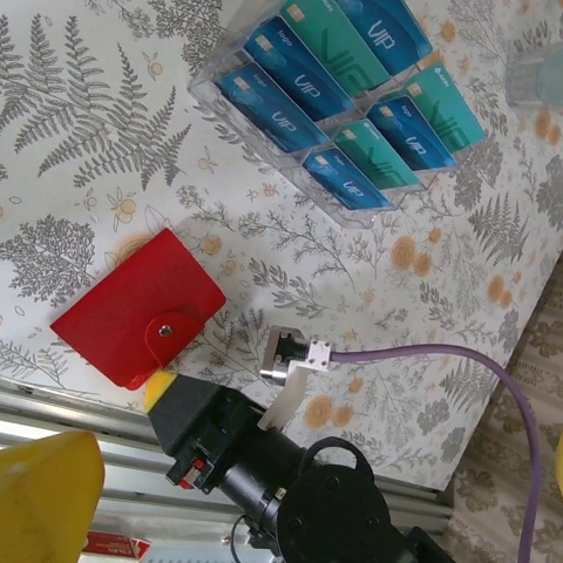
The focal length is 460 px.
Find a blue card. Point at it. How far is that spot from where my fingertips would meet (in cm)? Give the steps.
Where the fingertips would meet: at (328, 449), depth ~ 9.4 cm
Blue card: at (251, 90), depth ~ 33.6 cm
Forward = object depth - fingertip depth = 33.6 - 9.4 = 24.2 cm
Right of the fingertips ~ -5.2 cm
Down from the fingertips ~ -17.6 cm
Distance = sqrt(forward**2 + right**2 + down**2) = sqrt(24.2**2 + (-5.2)**2 + (-17.6)**2) = 30.4 cm
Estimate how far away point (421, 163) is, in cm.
40.9
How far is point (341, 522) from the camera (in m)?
0.226
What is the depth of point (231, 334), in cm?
41.5
